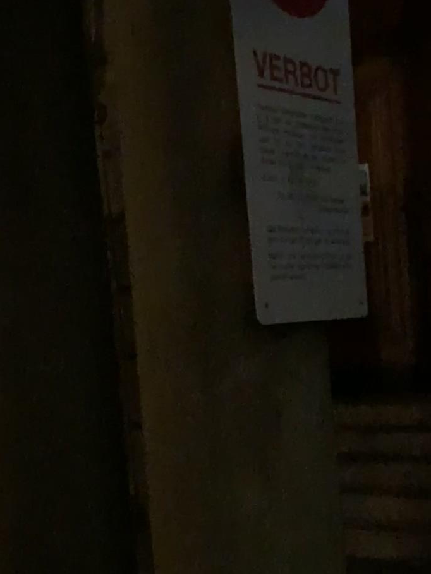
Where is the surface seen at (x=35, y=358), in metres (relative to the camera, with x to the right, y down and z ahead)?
(-0.44, 0.18, 2.47)

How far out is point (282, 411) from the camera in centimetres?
201

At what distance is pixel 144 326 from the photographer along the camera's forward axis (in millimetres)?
2113

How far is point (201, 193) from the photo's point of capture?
79.7 inches

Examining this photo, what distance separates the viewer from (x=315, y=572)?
202 centimetres

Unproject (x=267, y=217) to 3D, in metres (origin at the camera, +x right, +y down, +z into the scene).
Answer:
(0.10, -0.13, 1.97)

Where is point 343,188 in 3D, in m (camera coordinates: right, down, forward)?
(0.27, -0.21, 2.15)

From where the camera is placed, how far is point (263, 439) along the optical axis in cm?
200

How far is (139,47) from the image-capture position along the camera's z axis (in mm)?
2080

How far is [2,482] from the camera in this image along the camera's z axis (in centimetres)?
244

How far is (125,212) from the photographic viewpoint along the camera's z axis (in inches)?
83.9

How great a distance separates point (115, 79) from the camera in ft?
6.97
